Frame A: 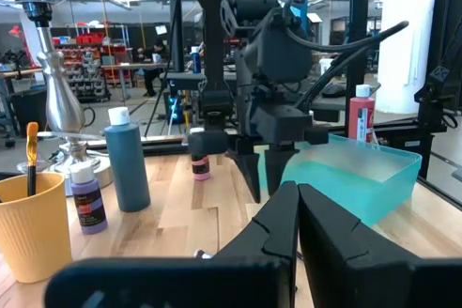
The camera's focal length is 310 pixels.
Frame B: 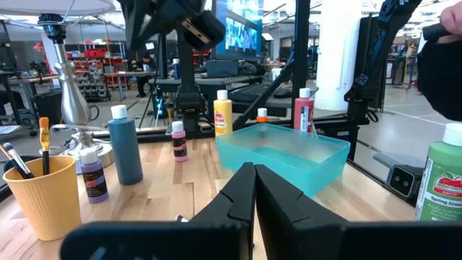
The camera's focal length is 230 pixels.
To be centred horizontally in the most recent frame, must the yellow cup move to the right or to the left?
Right
